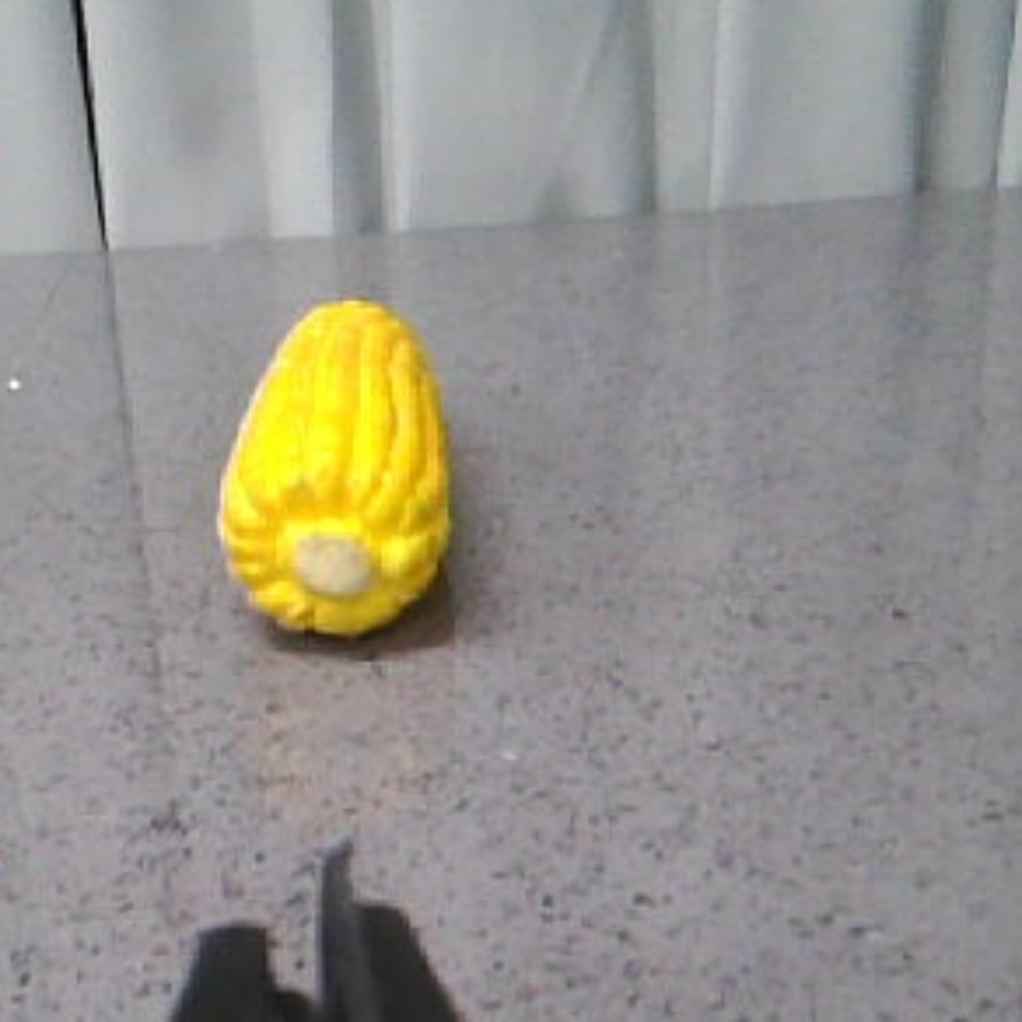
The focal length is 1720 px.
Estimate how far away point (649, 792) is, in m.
0.313
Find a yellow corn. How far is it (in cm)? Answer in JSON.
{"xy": [337, 477], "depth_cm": 36.0}
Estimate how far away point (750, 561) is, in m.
0.404
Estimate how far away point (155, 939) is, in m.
0.283
